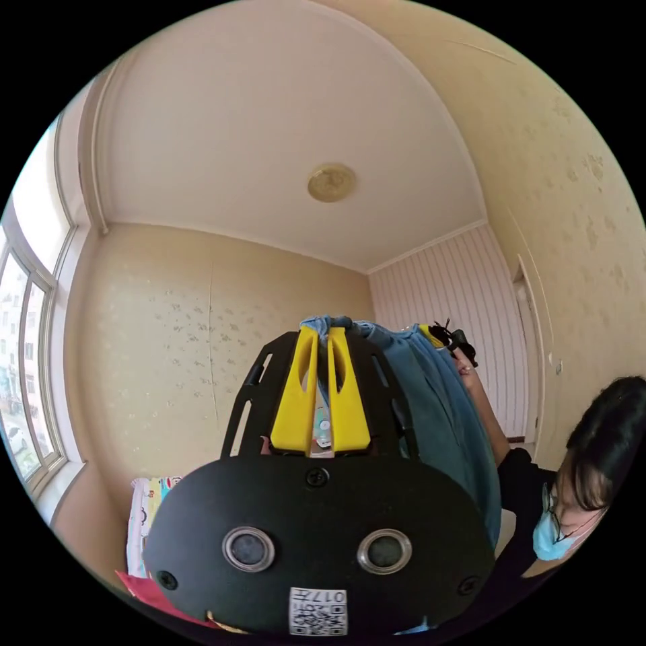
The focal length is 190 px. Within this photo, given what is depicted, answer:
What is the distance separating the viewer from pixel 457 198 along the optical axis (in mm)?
1726

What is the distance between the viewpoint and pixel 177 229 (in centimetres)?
154.9

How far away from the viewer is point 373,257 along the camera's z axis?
3.17 metres

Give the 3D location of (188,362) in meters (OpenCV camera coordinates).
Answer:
(-1.274, 0.306, 1.458)

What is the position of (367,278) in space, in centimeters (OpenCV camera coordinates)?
(79.7, -100.5, 368.2)

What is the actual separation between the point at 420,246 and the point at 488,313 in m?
1.58

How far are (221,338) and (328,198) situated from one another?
73.73 inches

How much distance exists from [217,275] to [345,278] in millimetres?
2115

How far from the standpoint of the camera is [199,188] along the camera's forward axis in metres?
1.28

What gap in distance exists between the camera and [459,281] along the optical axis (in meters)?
2.41

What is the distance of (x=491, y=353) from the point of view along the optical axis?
2.00 meters

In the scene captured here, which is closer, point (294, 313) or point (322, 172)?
point (322, 172)

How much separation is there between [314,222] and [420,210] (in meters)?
1.41

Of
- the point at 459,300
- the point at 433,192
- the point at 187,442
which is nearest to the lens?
the point at 187,442

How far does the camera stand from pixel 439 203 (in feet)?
6.15

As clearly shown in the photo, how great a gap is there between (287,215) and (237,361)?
5.667 feet

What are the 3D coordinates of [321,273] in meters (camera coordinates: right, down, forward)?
(-0.094, -0.864, 2.883)

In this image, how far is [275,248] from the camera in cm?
240.2

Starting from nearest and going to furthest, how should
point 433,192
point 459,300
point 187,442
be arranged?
1. point 187,442
2. point 433,192
3. point 459,300

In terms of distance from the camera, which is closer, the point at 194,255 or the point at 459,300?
the point at 194,255

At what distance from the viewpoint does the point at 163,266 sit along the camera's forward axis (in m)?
1.43

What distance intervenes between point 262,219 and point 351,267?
193.3 centimetres
